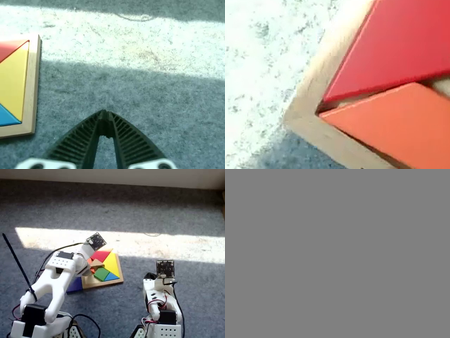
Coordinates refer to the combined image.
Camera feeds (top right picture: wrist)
[INFO] less depth (the spot at 227,2 vs the spot at 408,26): the spot at 408,26
[INFO] lens-to-spot at 428,15 distance: 0.116 m
[INFO] extra camera distance the spot at 275,122 compared to the spot at 438,6: 0.034 m
[INFO] distance from the spot at 408,26 to the spot at 275,122: 0.063 m
